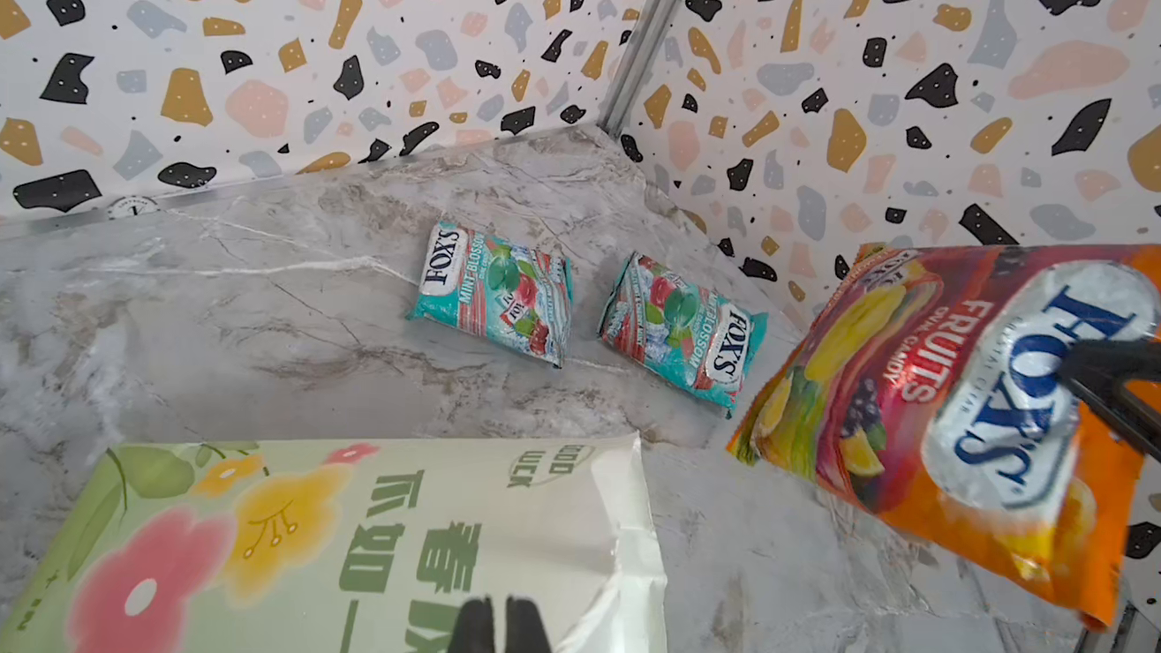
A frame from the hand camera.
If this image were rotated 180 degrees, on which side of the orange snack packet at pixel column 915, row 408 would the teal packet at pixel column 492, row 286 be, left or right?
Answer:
right
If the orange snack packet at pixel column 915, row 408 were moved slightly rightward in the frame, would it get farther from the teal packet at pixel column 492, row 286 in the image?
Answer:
yes
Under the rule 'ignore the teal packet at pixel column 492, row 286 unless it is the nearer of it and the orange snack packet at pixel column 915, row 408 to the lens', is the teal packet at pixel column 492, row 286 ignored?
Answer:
yes
